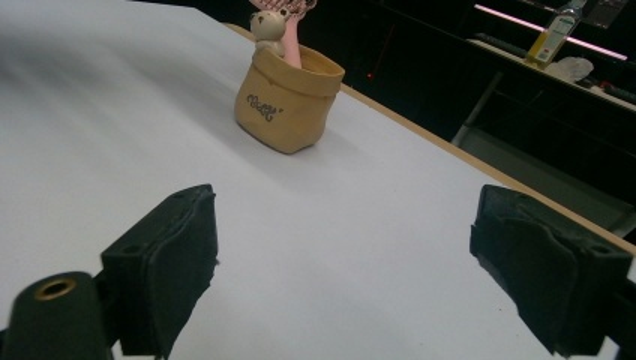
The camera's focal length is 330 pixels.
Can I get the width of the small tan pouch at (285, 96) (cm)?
7.6 cm
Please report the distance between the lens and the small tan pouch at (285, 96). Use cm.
26.1 cm
